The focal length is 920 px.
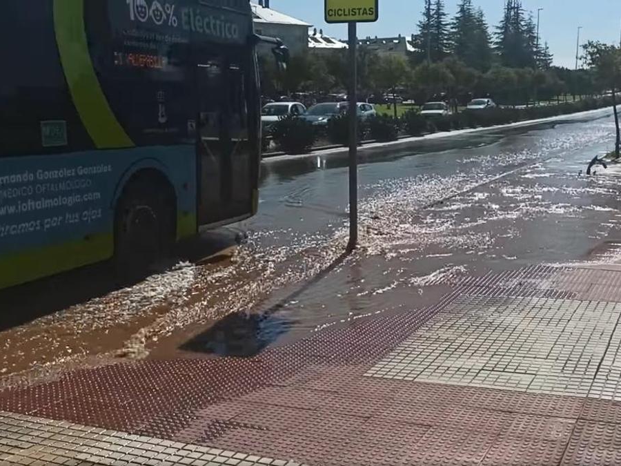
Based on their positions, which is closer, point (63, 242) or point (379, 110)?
point (63, 242)

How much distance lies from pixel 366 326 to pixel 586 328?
184 centimetres

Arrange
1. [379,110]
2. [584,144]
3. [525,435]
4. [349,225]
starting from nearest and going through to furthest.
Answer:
[525,435] < [349,225] < [584,144] < [379,110]

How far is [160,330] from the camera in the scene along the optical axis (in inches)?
312

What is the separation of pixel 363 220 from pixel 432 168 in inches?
399

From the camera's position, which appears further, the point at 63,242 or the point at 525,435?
the point at 63,242

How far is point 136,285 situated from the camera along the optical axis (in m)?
9.71

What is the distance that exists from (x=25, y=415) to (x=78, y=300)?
347cm

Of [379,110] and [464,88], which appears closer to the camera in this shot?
[379,110]

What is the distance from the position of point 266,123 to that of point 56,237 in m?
25.0

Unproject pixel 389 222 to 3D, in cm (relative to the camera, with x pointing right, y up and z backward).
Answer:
(122, 16, -1407)

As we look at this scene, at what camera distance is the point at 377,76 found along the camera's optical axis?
197ft

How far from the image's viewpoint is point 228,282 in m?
9.92

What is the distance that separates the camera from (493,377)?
20.5ft

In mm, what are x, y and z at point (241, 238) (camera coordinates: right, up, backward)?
(-969, -77, -12850)

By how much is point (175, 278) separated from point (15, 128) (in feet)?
8.88

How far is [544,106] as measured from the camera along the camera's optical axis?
69.9 m

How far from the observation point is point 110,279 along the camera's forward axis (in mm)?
9987

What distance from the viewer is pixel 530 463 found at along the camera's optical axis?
15.7 feet

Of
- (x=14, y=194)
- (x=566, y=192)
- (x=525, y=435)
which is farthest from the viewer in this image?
(x=566, y=192)

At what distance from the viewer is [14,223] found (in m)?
8.13

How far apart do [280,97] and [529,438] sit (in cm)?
6085

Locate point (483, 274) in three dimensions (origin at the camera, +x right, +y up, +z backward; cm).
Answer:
(188, -45, -992)
